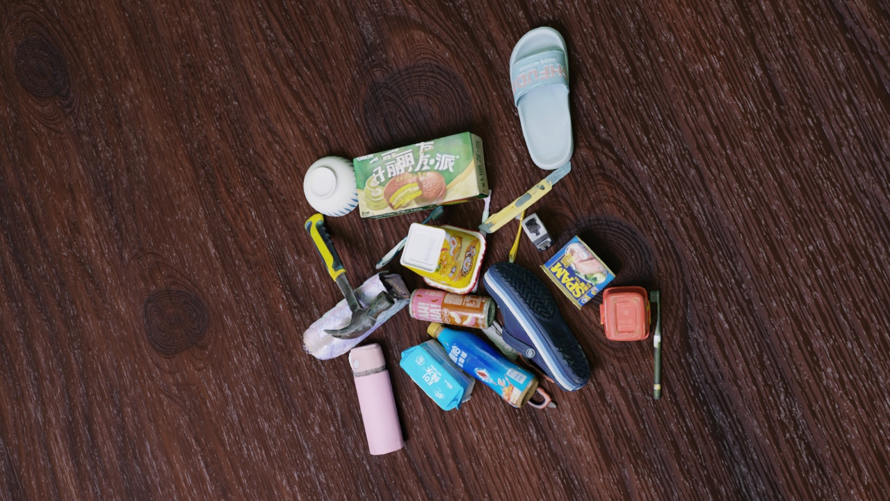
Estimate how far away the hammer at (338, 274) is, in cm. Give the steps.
Edge pixels: (304, 225), (379, 316)
Real size across the line of sight ≈ 21.0 cm
Size in the image = √((379 - 304)² + (316 - 225)²) = 118 px
Focal length ≈ 640 px
Distance from the camera = focal length · real size / size in the image = 640 · 21.0 / 118 = 113.9 cm
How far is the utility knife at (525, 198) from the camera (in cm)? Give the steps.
Edge pixels: (480, 232), (571, 167)
Real size across the line of sight ≈ 19.8 cm
Size in the image = √((571 - 480)² + (232 - 167)²) = 112 px
Distance from the camera = focal length · real size / size in the image = 640 · 19.8 / 112 = 113.1 cm
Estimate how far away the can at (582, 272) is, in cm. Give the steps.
Edge pixels: (558, 250), (598, 293)
Real size across the line of sight ≈ 10.0 cm
Size in the image = √((598 - 558)² + (293 - 250)²) = 59 px
Distance from the camera = focal length · real size / size in the image = 640 · 10.0 / 59 = 108.5 cm
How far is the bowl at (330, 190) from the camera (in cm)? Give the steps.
Edge pixels: (330, 156), (330, 216)
Real size across the line of sight ≈ 11.5 cm
Size in the image = 216 - 156 = 60 px
Distance from the camera = focal length · real size / size in the image = 640 · 11.5 / 60 = 122.7 cm
